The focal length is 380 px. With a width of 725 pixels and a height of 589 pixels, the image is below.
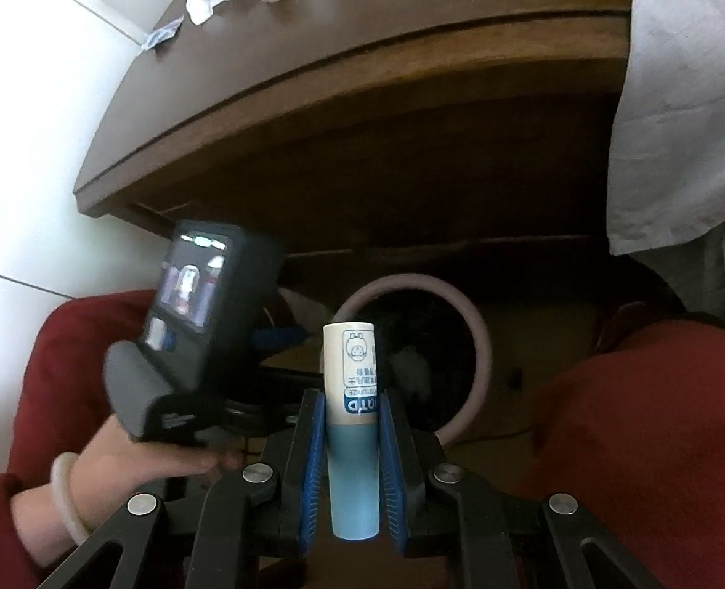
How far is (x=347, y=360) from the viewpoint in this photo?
11.3 cm

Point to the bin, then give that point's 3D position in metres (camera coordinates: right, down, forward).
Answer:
(476, 337), at (0.104, 0.039, 0.335)

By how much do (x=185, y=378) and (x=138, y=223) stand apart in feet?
0.774

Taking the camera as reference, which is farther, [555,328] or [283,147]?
[555,328]

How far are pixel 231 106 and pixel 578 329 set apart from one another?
521mm

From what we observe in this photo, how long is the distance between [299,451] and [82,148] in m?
0.569

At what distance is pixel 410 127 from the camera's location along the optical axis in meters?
0.165

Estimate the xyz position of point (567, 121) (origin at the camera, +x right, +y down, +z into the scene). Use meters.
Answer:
(0.093, -0.078, 0.139)

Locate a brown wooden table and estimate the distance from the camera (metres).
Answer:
(343, 65), 0.135 metres

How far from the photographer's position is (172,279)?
7.00 inches

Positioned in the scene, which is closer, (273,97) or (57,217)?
(273,97)

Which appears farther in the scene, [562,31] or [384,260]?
[384,260]

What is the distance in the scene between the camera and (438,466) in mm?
77

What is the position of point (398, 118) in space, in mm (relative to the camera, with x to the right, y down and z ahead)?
(17, -80, 159)

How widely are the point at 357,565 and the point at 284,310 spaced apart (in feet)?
1.541

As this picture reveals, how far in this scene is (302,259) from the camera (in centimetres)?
40.7

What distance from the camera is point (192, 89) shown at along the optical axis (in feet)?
0.605

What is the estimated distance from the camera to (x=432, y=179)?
0.217 metres

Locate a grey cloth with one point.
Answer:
[713, 97]

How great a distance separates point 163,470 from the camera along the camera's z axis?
0.476 ft
